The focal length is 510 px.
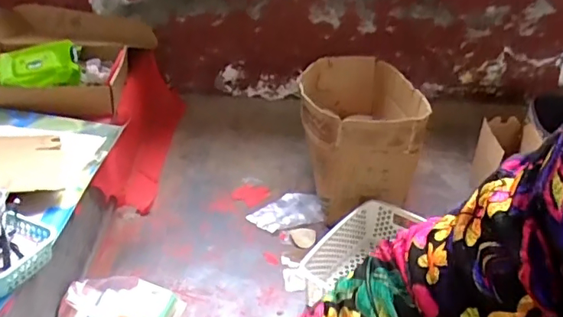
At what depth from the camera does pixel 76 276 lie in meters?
0.99

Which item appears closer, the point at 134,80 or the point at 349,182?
the point at 349,182

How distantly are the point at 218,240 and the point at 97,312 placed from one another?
1.075 feet

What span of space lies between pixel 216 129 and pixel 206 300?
29.52 inches

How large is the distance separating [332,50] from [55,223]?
1.35m

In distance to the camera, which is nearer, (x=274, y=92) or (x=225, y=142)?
(x=225, y=142)

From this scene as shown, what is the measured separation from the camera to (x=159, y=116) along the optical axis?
1597 millimetres

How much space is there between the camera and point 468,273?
246 mm

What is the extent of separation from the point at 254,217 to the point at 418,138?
0.43 m

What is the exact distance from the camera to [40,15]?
1.74 metres

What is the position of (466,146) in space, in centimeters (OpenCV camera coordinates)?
(60.8, -3.9, 167.8)

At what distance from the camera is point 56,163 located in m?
1.03

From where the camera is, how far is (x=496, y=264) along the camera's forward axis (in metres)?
0.23

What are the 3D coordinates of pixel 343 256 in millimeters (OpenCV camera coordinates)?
(138, 218, 1144)

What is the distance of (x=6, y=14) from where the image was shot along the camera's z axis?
172.0 centimetres

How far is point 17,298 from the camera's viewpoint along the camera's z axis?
0.76 m

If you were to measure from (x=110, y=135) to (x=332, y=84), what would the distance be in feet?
2.01

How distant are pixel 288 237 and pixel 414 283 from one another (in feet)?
3.00

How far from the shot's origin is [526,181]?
227 mm

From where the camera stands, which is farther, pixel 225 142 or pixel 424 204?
pixel 225 142

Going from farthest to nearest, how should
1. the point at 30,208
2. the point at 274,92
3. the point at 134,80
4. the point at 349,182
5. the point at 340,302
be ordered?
the point at 274,92 > the point at 134,80 > the point at 349,182 > the point at 30,208 > the point at 340,302

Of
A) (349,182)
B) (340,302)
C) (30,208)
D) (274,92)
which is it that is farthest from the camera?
(274,92)

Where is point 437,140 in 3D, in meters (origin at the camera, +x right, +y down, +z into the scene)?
(0.517, -0.060, 1.692)
